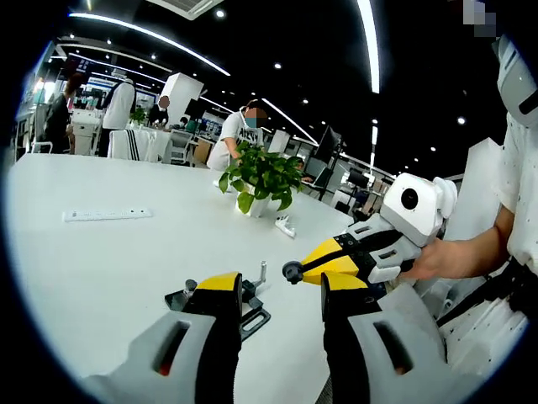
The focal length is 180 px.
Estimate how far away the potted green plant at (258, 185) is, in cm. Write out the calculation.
Real size ≈ 26.2 cm
Endpoints: (250, 214), (268, 153)
Size in the image = √((268 - 250)² + (214 - 153)²) = 64 px
Distance from the camera = focal length × real size / size in the image = 180 × 26.2 / 64 = 73.7 cm
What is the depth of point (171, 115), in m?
4.45
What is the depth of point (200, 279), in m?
0.31
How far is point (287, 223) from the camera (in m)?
0.73
